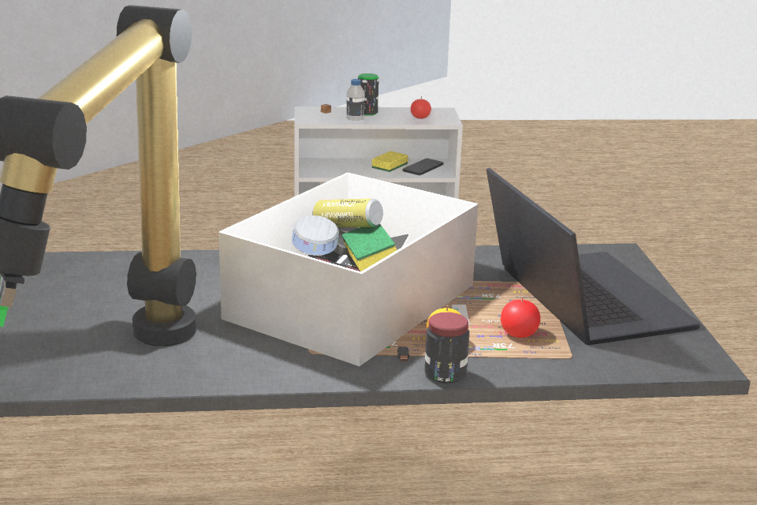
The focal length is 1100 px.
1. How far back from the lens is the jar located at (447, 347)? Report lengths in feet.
5.8
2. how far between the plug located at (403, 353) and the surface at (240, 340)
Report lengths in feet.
0.9
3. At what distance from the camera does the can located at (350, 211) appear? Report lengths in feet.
6.7
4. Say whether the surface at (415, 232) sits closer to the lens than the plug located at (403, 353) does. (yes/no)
no
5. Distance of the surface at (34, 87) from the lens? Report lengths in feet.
16.9
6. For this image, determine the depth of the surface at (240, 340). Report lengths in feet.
6.3
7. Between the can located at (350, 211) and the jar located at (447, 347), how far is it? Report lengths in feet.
1.3
